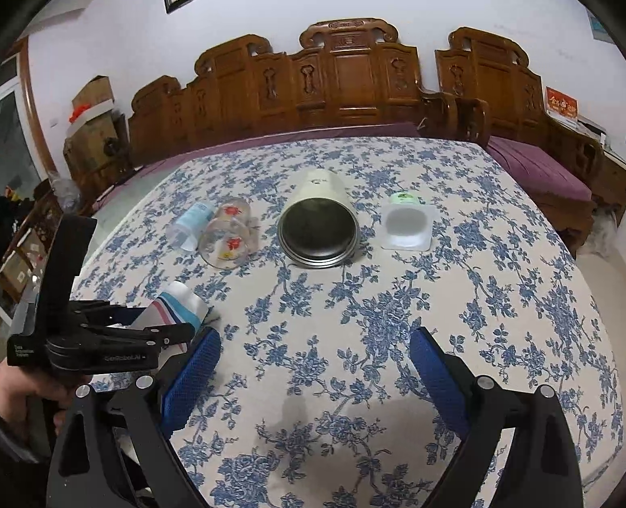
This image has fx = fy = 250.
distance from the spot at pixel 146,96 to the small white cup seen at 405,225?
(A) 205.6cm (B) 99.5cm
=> (A) 205.6cm
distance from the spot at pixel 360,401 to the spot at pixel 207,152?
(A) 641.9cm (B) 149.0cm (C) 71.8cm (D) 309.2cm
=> (B) 149.0cm
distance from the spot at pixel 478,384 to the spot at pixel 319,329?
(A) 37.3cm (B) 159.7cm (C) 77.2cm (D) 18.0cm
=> (D) 18.0cm
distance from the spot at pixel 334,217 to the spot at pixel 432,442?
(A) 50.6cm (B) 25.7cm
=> (B) 25.7cm
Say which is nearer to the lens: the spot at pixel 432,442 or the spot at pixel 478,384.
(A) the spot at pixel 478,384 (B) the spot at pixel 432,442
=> (A) the spot at pixel 478,384
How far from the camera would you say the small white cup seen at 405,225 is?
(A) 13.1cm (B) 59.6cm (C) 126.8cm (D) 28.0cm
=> (D) 28.0cm
